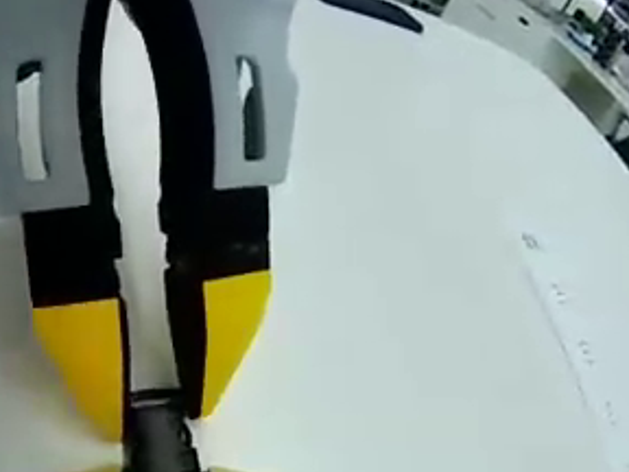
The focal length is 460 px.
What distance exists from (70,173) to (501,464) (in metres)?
0.188

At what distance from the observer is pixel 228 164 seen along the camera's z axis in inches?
4.33

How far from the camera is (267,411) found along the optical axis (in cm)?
13.9

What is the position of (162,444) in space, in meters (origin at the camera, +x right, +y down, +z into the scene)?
(-0.040, 0.058, 0.113)

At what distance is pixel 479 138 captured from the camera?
0.372 meters

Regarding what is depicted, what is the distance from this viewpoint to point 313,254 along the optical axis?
19.6 centimetres

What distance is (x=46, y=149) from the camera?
84 mm

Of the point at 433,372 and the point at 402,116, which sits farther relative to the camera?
the point at 402,116

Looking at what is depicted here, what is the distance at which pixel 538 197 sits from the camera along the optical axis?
351 mm

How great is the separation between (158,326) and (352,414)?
0.074 metres

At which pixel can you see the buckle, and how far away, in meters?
(162, 455), 0.112 meters

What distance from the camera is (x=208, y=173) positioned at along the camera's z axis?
0.108 metres

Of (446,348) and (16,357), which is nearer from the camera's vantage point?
(16,357)

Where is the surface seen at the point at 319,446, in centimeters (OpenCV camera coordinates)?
(0.5, 6.7, 13.9)

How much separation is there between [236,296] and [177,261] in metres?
0.018

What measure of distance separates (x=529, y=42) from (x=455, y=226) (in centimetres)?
233.4

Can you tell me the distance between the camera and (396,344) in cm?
18.2

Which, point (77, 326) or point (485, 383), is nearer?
point (77, 326)
